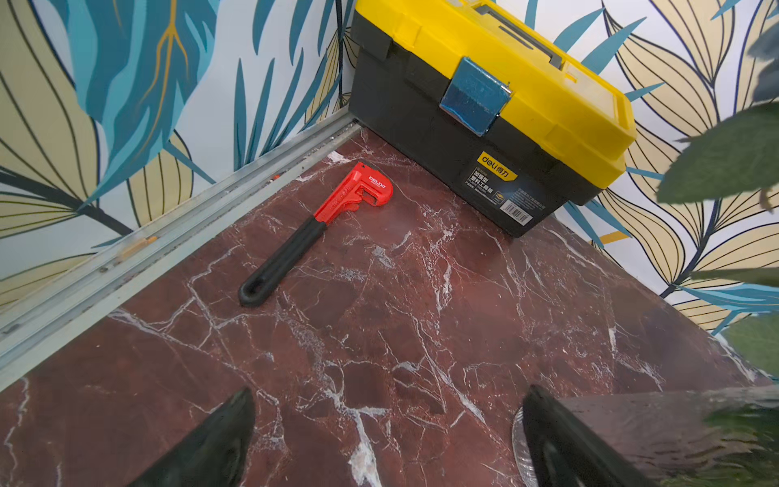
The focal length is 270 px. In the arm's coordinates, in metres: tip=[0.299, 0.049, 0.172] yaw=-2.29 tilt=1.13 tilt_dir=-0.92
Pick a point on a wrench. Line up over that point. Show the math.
Wrench: pixel (320, 219)
Where the gripper would land: (309, 426)
Error right in the image ≈ -0.020 m (measured parallel to the ground, though from here the point appears right of the landing spot)
Error up in the image ≈ 0.181 m
Image right, in the arm's axes = (cos(yaw), sin(yaw)) = (cos(-2.29), sin(-2.29)) = (-0.659, -0.752)
Image up, in the arm's axes = (-sin(yaw), cos(yaw)) = (0.752, -0.659)
Move = error right × image right + error up × image up = -0.020 × (-0.659, -0.752) + 0.181 × (0.752, -0.659) = (0.149, -0.104) m
Goal = tip + move = (0.299, 0.049) + (0.149, -0.104) = (0.448, -0.055) m
Distance to move = √(0.149² + (-0.104)²) = 0.182 m
Lined up already (within 0.02 m)? 0.182 ≥ 0.02, so no
